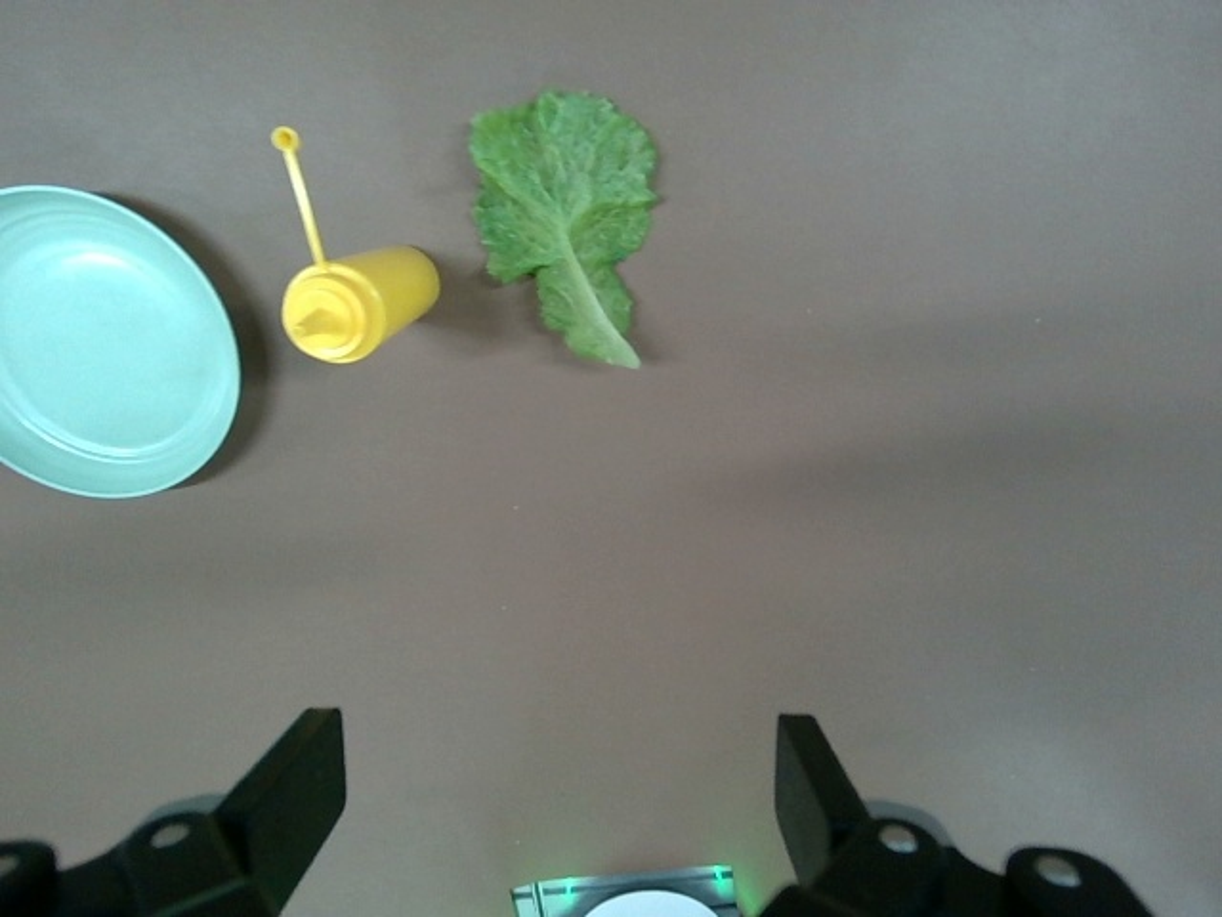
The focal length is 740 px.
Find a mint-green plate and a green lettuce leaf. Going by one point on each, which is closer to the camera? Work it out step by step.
Mint-green plate: at (121, 377), depth ~ 49.0 cm
Green lettuce leaf: at (566, 163), depth ~ 44.3 cm
Depths: 44.3 < 49.0
Closer: green lettuce leaf
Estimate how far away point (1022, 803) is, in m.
0.63
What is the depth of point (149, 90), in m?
0.44
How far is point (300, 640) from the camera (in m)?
0.57
